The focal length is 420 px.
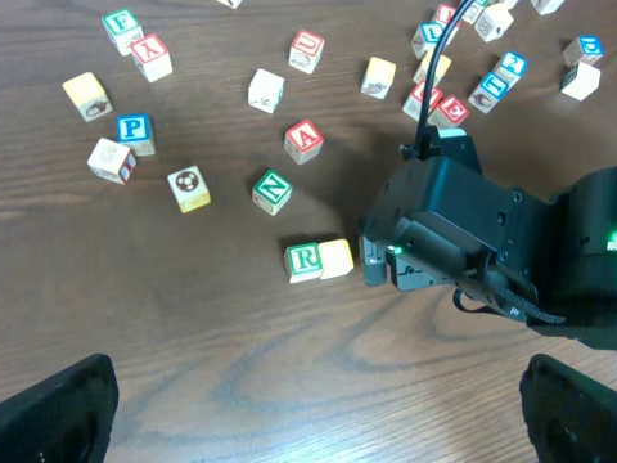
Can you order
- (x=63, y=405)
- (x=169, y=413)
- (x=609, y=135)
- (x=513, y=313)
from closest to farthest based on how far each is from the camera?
(x=63, y=405) → (x=513, y=313) → (x=169, y=413) → (x=609, y=135)

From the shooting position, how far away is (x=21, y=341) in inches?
14.26

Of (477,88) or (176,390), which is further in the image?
(477,88)

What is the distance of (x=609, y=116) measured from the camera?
1.809ft

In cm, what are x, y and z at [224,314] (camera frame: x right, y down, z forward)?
(-8.0, 7.9, 39.7)

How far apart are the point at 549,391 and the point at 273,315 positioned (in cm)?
33.7

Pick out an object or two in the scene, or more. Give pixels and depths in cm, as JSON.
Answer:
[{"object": "plain yellow-faced wooden cube", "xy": [337, 259], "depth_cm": 40.0}]

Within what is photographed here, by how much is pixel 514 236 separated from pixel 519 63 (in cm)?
37.7

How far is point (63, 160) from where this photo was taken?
0.416 m

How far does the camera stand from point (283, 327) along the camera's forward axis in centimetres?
40.3

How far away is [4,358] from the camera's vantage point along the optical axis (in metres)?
0.357

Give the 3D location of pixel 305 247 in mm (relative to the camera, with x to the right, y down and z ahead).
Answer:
(-3, 15, 398)

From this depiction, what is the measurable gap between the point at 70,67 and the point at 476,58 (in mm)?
488

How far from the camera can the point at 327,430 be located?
381mm

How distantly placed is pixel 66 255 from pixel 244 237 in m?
0.166

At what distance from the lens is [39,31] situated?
453 millimetres

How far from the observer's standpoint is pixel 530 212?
239 millimetres

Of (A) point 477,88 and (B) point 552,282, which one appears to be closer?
(B) point 552,282
